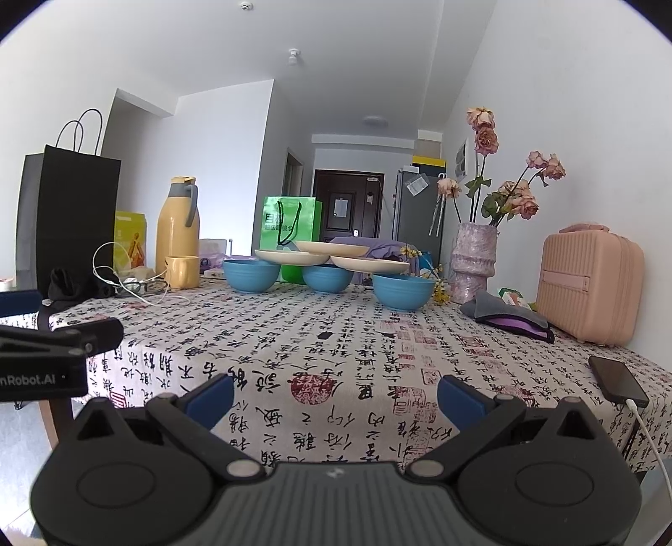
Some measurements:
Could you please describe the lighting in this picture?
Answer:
Bright and fairly even indoors.
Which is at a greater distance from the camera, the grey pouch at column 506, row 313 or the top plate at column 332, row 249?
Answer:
the top plate
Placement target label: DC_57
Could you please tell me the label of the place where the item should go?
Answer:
DC_57
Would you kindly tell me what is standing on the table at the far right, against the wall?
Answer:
It is a small pink case with a ribbed surface and a handle on top.
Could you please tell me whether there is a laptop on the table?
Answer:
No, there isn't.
